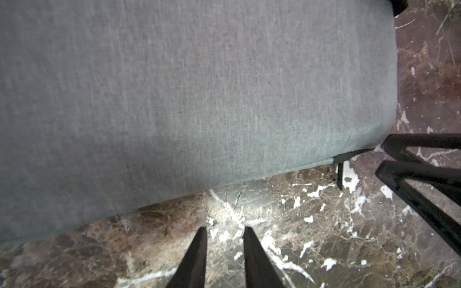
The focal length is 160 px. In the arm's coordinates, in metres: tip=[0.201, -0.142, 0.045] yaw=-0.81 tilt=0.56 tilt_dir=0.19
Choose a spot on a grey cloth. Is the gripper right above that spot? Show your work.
Grey cloth: pixel (160, 101)
Spot straight below the gripper: (210, 209)
Offset right in the image ≈ -0.035 m
Offset up in the image ≈ 0.071 m
Image right, in the arm's axes = (cos(yaw), sin(yaw)) = (cos(-0.81), sin(-0.81)) = (0.689, -0.724)
Image up, in the arm's axes = (-sin(yaw), cos(yaw)) = (0.724, 0.689)
Move = offset right × image right + offset up × image up = -0.035 × (0.689, -0.724) + 0.071 × (0.724, 0.689) = (0.027, 0.074) m
New position = tip + move = (0.201, -0.142) + (0.027, 0.074) = (0.228, -0.068) m
Distance to move = √(0.027² + 0.074²) = 0.079 m
Lined up (within 0.02 m)? 0.079 ≥ 0.02, so no
